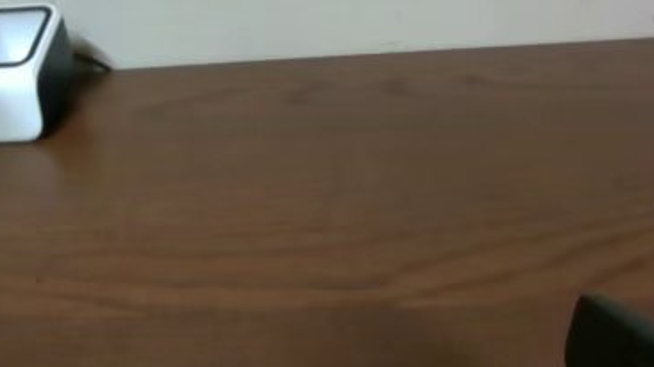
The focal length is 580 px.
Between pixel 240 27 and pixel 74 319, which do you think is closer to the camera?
pixel 74 319

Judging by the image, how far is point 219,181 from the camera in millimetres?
417

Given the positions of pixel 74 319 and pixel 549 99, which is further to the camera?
pixel 549 99

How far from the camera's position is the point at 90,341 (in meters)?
0.30

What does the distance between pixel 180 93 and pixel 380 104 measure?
189 mm

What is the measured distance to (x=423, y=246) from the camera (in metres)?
0.36

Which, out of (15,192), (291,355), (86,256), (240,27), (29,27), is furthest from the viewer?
(240,27)

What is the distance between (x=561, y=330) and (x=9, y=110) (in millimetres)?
420

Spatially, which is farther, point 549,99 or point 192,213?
point 549,99

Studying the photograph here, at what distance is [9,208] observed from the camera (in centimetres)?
39.7

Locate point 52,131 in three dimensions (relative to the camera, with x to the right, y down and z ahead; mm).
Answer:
(-242, -46, 488)

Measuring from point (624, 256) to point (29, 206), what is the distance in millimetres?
381

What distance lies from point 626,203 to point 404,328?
0.18 metres

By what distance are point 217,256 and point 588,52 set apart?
42.4cm

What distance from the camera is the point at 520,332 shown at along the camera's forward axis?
302 millimetres

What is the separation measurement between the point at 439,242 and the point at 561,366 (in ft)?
0.32

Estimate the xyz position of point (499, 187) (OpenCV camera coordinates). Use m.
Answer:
(0.113, 0.002, 0.403)

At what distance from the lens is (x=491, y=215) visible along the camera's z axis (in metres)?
0.38

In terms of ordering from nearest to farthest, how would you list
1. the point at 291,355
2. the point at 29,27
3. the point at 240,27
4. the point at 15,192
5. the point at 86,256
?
the point at 291,355, the point at 86,256, the point at 15,192, the point at 29,27, the point at 240,27

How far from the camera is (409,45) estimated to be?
1.946 feet

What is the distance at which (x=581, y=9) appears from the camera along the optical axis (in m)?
0.58

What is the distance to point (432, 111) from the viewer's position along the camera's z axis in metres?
0.49

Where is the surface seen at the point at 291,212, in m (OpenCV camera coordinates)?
(-0.025, 0.018, 0.385)
